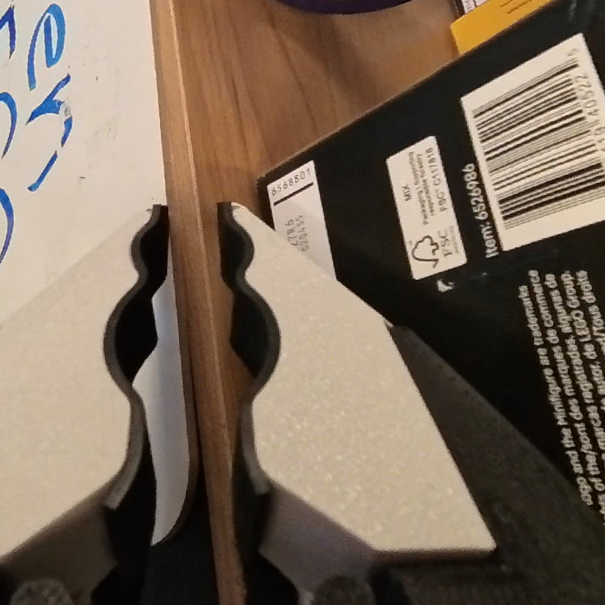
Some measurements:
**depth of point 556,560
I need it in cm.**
7.0

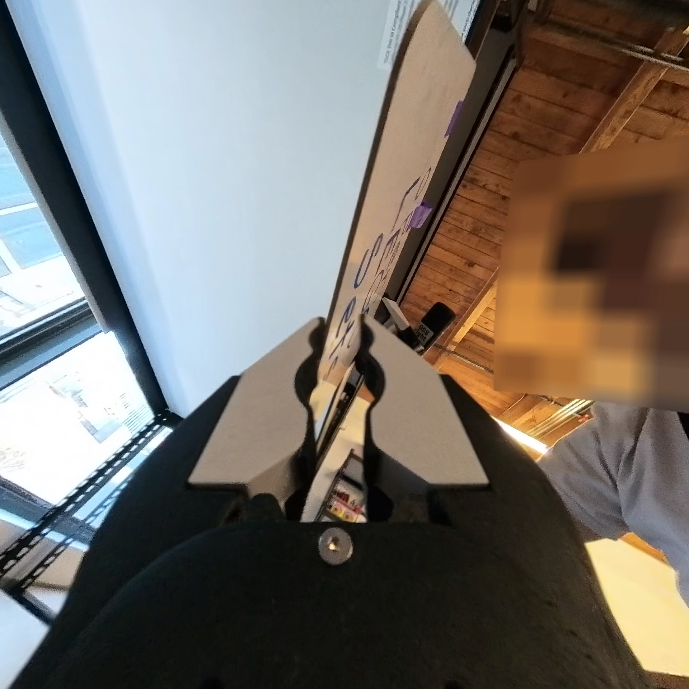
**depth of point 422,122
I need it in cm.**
15.3

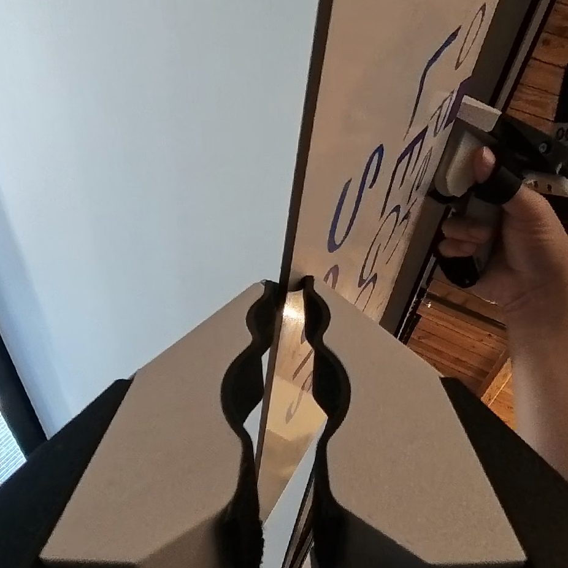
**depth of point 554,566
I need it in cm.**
5.9

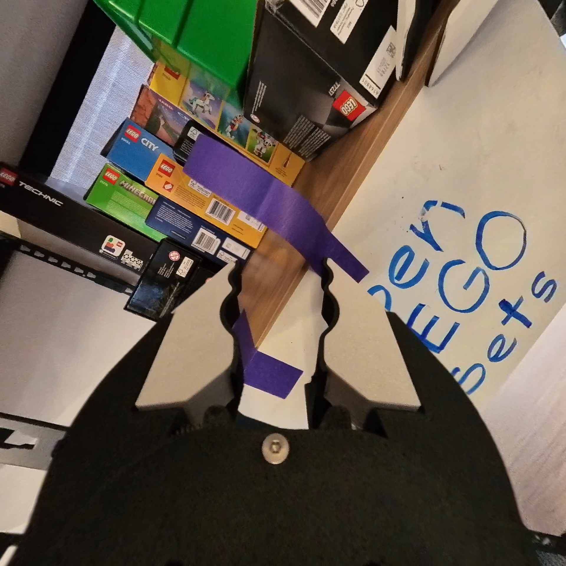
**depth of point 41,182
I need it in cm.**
37.7

